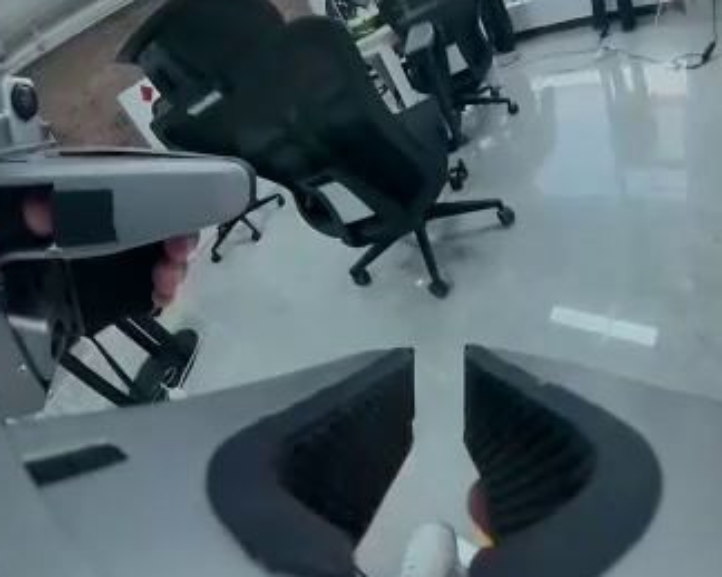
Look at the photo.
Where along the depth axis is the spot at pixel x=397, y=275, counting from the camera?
1.33m.
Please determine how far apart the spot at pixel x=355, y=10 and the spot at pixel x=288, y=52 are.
1.98m.
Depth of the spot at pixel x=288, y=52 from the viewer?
0.45m.
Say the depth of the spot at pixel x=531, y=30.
2.37m.
